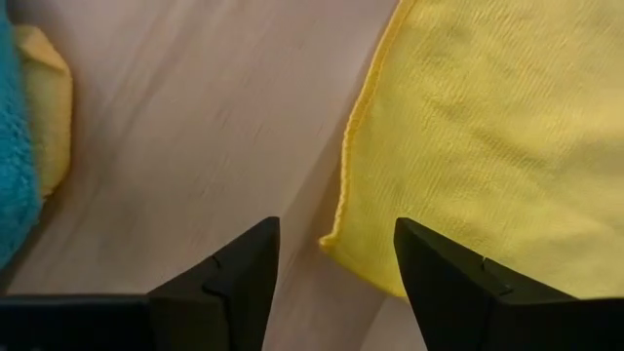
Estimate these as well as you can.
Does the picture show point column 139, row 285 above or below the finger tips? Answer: Below.
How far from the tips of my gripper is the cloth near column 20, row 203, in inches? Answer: 3.9 inches.
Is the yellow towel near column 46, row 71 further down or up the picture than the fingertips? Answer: Up.
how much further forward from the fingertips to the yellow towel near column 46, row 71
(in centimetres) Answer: 1.5 centimetres.
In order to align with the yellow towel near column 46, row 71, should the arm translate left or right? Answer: Left.
